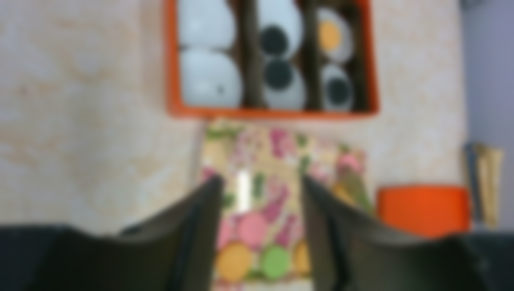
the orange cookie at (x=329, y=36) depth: 44.2 cm
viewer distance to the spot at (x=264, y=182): 37.3 cm
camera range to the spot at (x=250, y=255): 35.5 cm
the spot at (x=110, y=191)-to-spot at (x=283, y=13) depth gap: 11.0 cm
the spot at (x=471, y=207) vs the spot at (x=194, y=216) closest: The spot at (x=194, y=216)
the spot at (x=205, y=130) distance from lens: 34.1 cm
